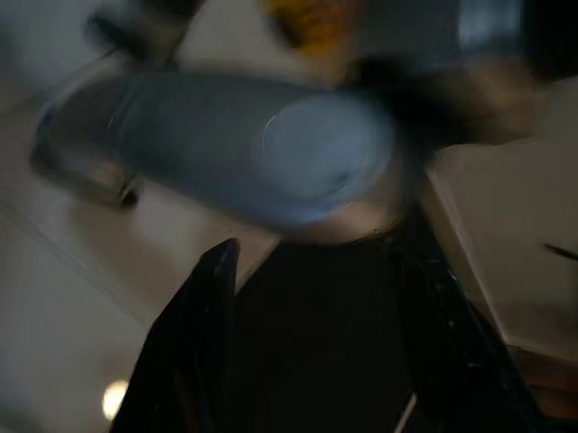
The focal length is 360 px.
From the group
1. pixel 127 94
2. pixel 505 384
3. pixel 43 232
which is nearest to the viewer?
pixel 505 384

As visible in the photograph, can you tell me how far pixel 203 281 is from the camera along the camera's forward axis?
0.087 metres

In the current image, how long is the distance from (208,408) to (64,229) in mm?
715

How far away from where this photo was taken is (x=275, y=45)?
88.4 centimetres

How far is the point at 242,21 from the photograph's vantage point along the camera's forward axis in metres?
0.835

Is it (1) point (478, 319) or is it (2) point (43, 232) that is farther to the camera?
(2) point (43, 232)

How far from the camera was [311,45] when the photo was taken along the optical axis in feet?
2.873

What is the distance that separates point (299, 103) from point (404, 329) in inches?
4.23

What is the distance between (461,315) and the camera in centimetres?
7.5

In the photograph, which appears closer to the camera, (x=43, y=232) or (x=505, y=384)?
(x=505, y=384)

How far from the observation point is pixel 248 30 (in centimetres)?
84.5

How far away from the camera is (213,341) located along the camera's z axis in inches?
3.17

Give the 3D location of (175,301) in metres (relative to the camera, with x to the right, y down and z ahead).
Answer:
(-0.025, 0.020, 0.083)

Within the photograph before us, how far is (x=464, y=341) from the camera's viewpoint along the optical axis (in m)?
0.069

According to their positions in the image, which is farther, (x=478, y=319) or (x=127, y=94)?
(x=127, y=94)

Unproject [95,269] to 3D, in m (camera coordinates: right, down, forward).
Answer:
(-0.372, 0.105, 0.705)

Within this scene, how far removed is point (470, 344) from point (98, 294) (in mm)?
726

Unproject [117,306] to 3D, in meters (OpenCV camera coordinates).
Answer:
(-0.322, 0.174, 0.693)

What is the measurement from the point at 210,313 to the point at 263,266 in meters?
0.812

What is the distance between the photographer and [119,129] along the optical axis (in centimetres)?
23.5

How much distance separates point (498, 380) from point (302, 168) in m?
0.107

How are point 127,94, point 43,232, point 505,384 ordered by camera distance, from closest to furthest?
point 505,384
point 127,94
point 43,232
